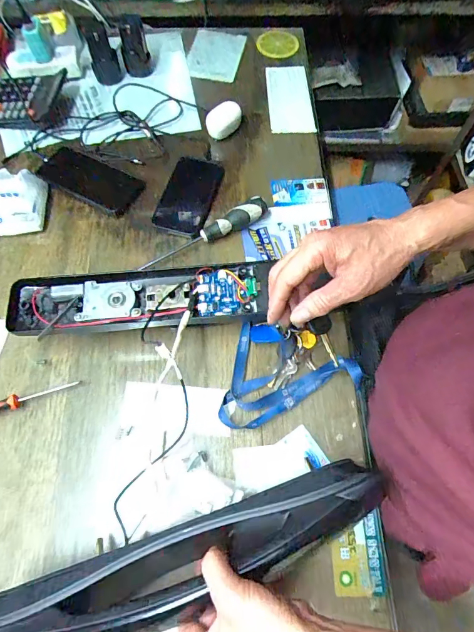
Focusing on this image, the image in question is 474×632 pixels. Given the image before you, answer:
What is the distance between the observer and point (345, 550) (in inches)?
16.11

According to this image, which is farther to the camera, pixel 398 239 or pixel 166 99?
pixel 166 99

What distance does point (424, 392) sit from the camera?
0.312 m

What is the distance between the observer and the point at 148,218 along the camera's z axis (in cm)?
58.5

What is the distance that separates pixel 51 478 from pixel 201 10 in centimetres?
90.4

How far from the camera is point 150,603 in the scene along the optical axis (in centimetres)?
32.3

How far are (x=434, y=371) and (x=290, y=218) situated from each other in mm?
359

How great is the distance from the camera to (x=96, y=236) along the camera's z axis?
23.48 inches

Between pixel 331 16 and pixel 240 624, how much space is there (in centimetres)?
107.2

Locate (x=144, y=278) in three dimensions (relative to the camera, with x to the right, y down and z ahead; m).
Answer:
(-0.118, -0.047, 0.480)

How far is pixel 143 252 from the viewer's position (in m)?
0.566

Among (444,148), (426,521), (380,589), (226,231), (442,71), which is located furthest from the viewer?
(444,148)

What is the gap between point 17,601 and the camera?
0.335m

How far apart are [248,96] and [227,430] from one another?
0.682 m

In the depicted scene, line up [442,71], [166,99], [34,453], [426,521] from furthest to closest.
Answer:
[442,71] > [166,99] > [34,453] > [426,521]

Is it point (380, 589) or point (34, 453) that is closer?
point (380, 589)

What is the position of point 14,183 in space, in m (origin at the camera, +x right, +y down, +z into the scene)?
(-0.330, -0.197, 0.558)

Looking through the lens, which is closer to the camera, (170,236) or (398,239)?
(398,239)

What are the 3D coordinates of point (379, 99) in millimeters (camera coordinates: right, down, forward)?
(393, -597, 1038)

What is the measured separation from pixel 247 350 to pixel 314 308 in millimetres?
168

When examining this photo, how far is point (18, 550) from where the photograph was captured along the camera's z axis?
41.8 cm

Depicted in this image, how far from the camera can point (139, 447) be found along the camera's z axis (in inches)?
17.79

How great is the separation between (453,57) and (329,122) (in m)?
0.344
